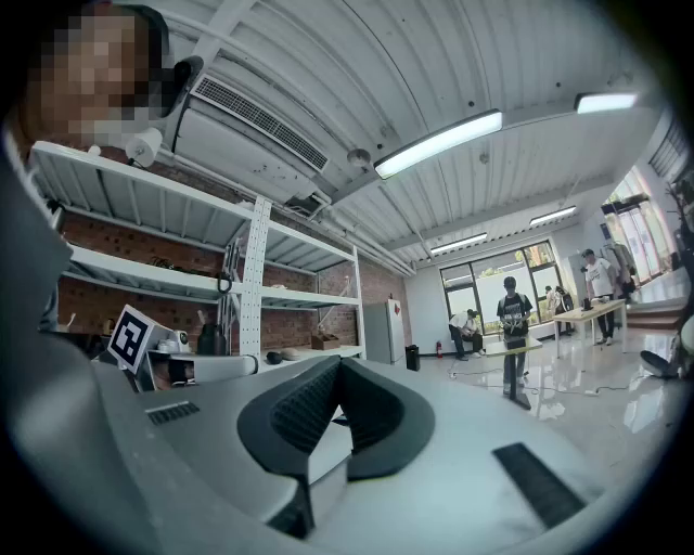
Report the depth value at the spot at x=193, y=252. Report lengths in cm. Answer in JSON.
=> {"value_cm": 94.3}
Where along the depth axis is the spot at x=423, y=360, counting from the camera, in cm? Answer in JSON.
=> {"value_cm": 341.3}
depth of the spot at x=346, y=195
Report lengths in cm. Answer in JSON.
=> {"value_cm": 174.6}
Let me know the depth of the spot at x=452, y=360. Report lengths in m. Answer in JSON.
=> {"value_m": 2.932}
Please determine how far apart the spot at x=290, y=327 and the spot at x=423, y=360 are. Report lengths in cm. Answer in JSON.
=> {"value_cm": 339.1}
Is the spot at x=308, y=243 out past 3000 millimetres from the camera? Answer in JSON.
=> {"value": false}
